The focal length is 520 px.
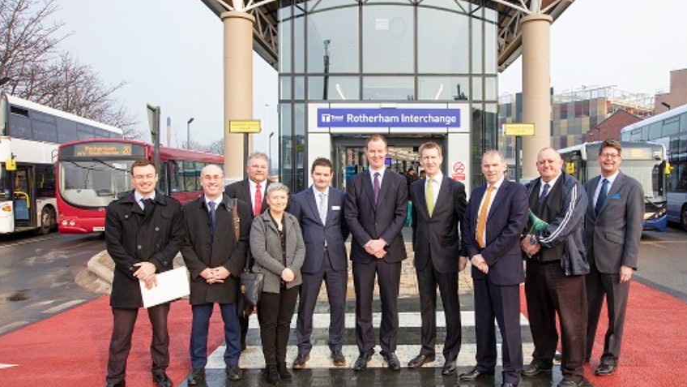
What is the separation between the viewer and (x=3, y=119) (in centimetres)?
1570

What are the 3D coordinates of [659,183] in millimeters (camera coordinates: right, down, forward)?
(9488, -292, 15289)

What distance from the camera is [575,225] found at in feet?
13.7

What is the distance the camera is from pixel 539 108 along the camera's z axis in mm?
16065

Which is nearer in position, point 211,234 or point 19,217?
point 211,234

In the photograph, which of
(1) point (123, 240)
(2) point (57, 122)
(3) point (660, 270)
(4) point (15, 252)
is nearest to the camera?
(1) point (123, 240)

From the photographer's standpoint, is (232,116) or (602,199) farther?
(232,116)

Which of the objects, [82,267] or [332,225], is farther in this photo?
[82,267]

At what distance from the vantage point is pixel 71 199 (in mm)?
15528

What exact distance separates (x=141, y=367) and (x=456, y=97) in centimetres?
1324

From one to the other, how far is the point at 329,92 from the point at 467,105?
4.44 metres

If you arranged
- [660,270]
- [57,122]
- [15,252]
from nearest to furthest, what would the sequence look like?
[660,270]
[15,252]
[57,122]

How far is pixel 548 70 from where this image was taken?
1616 centimetres

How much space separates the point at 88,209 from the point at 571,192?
48.0 ft

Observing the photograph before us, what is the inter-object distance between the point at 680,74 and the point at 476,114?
186 feet

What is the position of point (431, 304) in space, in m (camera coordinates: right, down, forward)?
(0.82, 1.04, 4.84)

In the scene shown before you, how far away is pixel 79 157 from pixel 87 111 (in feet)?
86.9

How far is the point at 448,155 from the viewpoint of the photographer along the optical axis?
14.4m

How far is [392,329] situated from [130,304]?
228cm

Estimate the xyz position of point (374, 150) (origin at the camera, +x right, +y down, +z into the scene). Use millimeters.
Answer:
(292, -400, 4831)

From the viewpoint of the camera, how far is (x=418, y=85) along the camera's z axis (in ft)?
52.7

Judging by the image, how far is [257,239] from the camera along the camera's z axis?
178 inches

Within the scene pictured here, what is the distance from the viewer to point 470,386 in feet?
14.1
